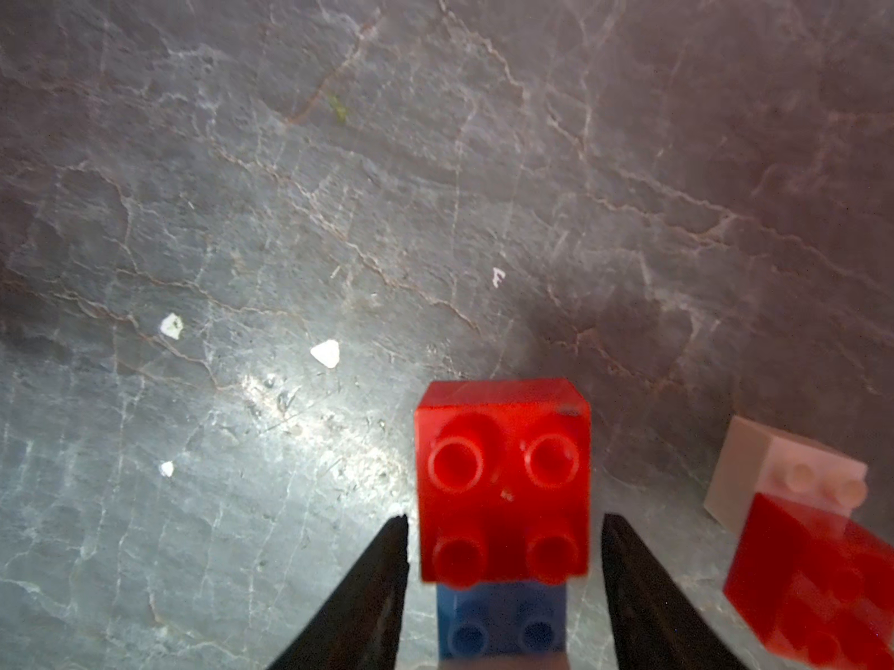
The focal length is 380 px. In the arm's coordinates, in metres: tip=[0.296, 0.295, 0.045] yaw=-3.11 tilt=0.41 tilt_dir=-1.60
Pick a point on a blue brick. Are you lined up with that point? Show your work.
Blue brick: at (502, 621)
Going straight down, the gripper lands at: (500, 483)
Error right in the image ≈ 0.000 m
Error up in the image ≈ -0.013 m
Image right, in the arm's axes = (cos(yaw), sin(yaw)) = (cos(-3.11), sin(-3.11)) = (-1.000, -0.032)
Image up, in the arm's axes = (-sin(yaw), cos(yaw)) = (0.032, -1.000)
Move = error right × image right + error up × image up = 0.000 × (-1.000, -0.032) + (-0.013) × (0.032, -1.000) = (0.000, 0.013) m
New position = tip + move = (0.296, 0.295) + (0.000, 0.013) = (0.296, 0.308) m
Length of the move = √(0.000² + 0.013²) = 0.013 m
Lined up (within 0.02 m)? 0.013 < 0.02, so yes
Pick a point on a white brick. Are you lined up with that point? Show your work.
White brick: at (776, 464)
Going straight down, the gripper lands at: (500, 483)
Error right in the image ≈ 0.081 m
Error up in the image ≈ 0.012 m
Image right, in the arm's axes = (cos(yaw), sin(yaw)) = (cos(-3.11), sin(-3.11)) = (-1.000, -0.032)
Image up, in the arm's axes = (-sin(yaw), cos(yaw)) = (0.032, -1.000)
Move = error right × image right + error up × image up = 0.081 × (-1.000, -0.032) + 0.012 × (0.032, -1.000) = (-0.081, -0.015) m
New position = tip + move = (0.296, 0.295) + (-0.081, -0.015) = (0.215, 0.280) m
Length of the move = √((-0.081)² + (-0.015)²) = 0.082 m
Lined up (within 0.02 m)? 0.082 ≥ 0.02, so no
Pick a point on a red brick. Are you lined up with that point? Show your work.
Red brick: at (502, 481)
Going straight down, the gripper lands at: (500, 483)
Error right in the image ≈ -0.001 m
Error up in the image ≈ 0.027 m
Image right, in the arm's axes = (cos(yaw), sin(yaw)) = (cos(-3.11), sin(-3.11)) = (-1.000, -0.032)
Image up, in the arm's axes = (-sin(yaw), cos(yaw)) = (0.032, -1.000)
Move = error right × image right + error up × image up = -0.001 × (-1.000, -0.032) + 0.027 × (0.032, -1.000) = (0.002, -0.027) m
New position = tip + move = (0.296, 0.295) + (0.002, -0.027) = (0.298, 0.268) m
Length of the move = √(0.002² + (-0.027)²) = 0.027 m
Lined up (within 0.02 m)? 0.027 ≥ 0.02, so no
